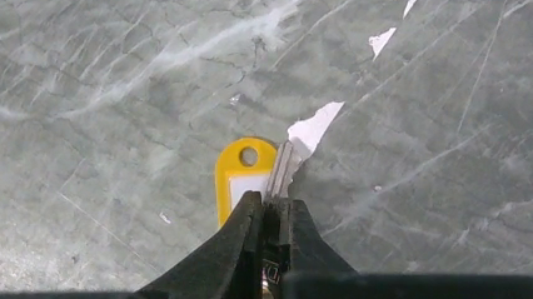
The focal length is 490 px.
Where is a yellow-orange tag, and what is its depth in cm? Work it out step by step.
Position in the image: (244, 164)
Edge pixels: (216, 173), (262, 191)
Size in the image = sqrt((262 - 216)**2 + (191 - 173)**2) = 49 px
Actual size ~ 1.6 cm
Distance = focal length * actual size / size in the image = 490 * 1.6 / 49 = 16.0 cm
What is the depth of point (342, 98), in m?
0.157
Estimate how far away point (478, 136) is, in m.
0.155
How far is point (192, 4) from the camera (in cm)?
16.2
